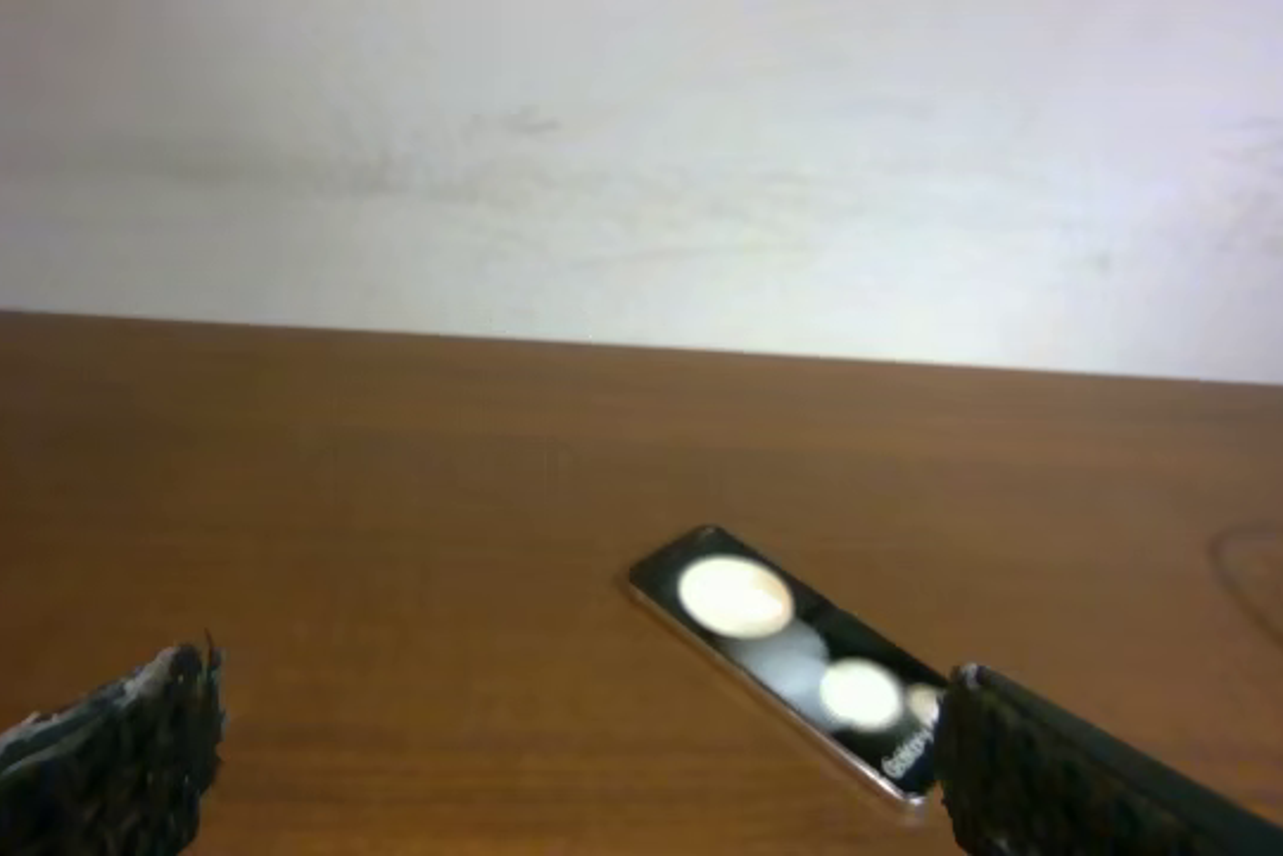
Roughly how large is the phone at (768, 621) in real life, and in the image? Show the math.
Physical size ≈ 15.6 cm
Opposite edges: (670, 544), (930, 748)
Apparent size = sqrt((930 - 670)^2 + (748 - 544)^2) = 330 px
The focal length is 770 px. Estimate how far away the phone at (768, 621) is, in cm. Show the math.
Depth = focal length * physical size / apparent size = 770 * 15.6 / 330 = 36.4 cm
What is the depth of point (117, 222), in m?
0.592
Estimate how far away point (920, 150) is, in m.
0.559
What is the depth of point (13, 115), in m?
0.552
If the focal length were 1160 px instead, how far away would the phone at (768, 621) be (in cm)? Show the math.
Depth = focal length * physical size / apparent size = 1160 * 15.6 / 330 = 54.8 cm
